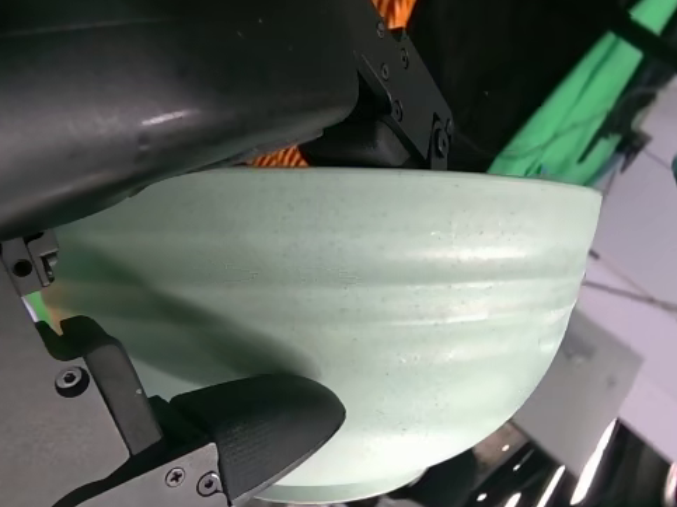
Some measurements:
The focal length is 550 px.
Verify: the surface at (529,97) has smaller depth from the camera than the surface at (580,495). (Y/N) Y
For this image, determine the depth of the surface at (520,76). I need it in mm. Approximately 705 mm
I want the one farther from the camera, the surface at (596,502) or the surface at (438,48). The surface at (596,502)
